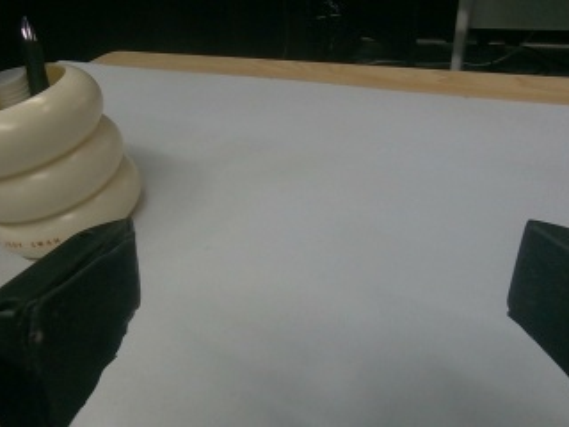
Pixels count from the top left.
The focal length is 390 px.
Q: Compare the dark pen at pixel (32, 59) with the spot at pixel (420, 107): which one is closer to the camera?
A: the dark pen at pixel (32, 59)
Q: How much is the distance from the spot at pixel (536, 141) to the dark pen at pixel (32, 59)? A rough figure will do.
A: 34cm
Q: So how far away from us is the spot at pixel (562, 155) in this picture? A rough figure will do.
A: 26cm
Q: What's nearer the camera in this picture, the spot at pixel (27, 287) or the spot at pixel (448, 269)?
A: the spot at pixel (27, 287)
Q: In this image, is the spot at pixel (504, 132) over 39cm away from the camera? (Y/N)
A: N
